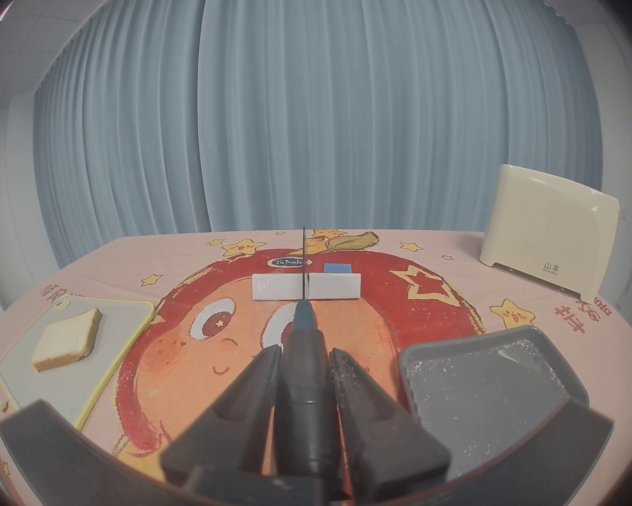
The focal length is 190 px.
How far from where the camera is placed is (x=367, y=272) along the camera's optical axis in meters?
0.26

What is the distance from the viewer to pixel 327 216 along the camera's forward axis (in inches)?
36.03

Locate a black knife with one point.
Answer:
[303, 267]

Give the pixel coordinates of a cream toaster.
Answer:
(550, 230)

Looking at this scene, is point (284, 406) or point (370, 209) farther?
point (370, 209)

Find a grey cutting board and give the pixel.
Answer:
(111,319)

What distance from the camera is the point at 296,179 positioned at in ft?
2.78

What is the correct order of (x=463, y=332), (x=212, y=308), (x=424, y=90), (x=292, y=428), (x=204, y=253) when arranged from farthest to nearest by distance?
(x=424, y=90), (x=204, y=253), (x=212, y=308), (x=463, y=332), (x=292, y=428)

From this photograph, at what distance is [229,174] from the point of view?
0.85m

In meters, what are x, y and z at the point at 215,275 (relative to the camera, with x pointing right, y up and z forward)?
(-0.143, -0.033, 0.252)

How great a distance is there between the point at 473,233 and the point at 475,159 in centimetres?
67.8

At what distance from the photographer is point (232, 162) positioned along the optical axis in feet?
2.71

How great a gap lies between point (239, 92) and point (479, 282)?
105.1 cm

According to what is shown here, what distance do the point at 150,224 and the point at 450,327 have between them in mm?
1502

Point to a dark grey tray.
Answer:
(492, 390)

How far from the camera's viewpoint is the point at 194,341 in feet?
0.48

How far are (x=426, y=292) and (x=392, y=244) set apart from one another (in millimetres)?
151

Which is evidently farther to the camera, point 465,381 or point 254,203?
point 254,203

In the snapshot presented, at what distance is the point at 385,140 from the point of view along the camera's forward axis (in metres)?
0.75

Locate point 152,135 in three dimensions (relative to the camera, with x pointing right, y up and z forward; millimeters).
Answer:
(-909, 665, 749)

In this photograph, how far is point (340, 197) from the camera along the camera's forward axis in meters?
0.87
